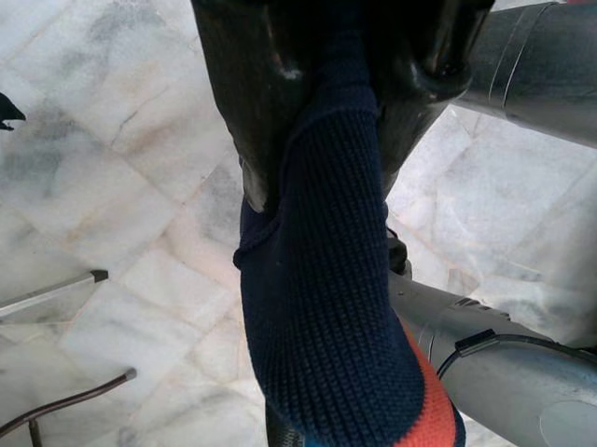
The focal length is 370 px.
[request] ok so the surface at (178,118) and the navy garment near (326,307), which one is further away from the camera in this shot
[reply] the surface at (178,118)
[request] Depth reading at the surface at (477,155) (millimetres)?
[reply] roughly 859 mm
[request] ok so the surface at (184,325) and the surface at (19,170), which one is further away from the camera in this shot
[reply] the surface at (184,325)
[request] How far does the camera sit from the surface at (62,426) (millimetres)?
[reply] roughly 1044 mm
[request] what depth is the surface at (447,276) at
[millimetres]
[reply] roughly 968 mm
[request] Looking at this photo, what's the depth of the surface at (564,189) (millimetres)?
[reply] roughly 919 mm
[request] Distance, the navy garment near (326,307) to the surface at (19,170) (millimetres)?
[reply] roughly 972 mm
